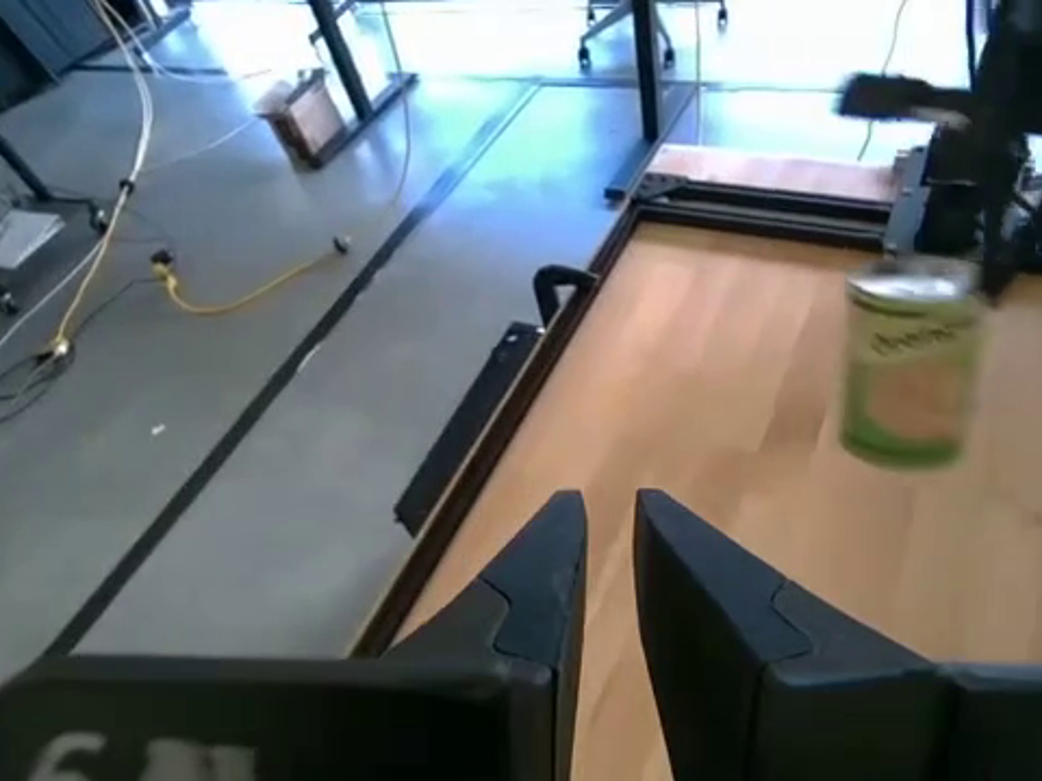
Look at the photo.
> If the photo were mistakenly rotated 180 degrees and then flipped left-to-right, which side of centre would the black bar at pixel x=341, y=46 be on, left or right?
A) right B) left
B) left
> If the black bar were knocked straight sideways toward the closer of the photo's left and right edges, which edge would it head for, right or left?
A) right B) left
B) left
